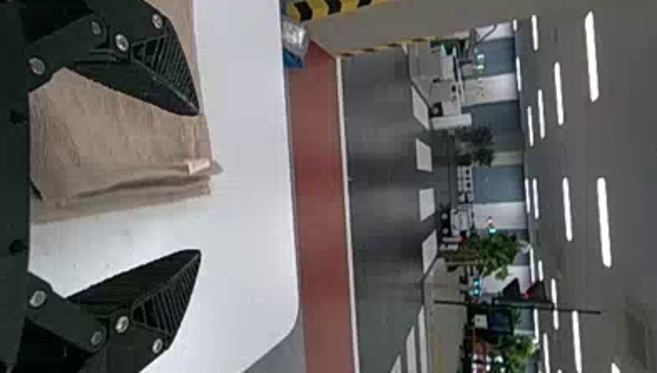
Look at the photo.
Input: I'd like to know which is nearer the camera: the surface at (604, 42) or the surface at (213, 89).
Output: The surface at (213, 89).
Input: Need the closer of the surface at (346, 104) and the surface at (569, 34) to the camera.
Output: The surface at (346, 104).
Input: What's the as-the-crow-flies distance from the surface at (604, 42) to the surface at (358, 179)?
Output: 409 cm.
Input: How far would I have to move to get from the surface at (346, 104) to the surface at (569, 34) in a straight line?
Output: 557 cm.
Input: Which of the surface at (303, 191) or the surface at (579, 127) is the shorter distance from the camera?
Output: The surface at (303, 191).
